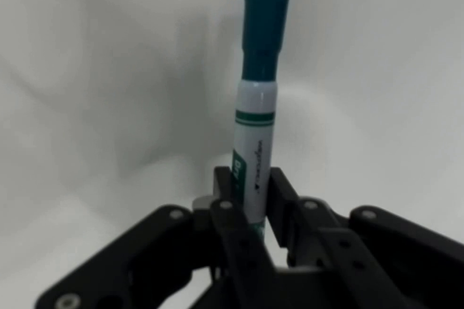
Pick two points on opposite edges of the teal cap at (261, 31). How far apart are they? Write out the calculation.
Real size ~ 1.5 cm
Endpoints: (243, 31), (283, 32)
Size in the image = sqrt((283 - 243)**2 + (32 - 31)**2) = 40 px
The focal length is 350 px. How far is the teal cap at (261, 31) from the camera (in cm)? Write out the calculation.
Depth = focal length * real size / size in the image = 350 * 1.5 / 40 = 13.1 cm
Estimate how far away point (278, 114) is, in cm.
21.4
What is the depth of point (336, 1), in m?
0.188
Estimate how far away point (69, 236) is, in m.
0.249
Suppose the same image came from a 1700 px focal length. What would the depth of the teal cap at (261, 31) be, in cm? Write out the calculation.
Depth = focal length * real size / size in the image = 1700 * 1.5 / 40 = 63.8 cm
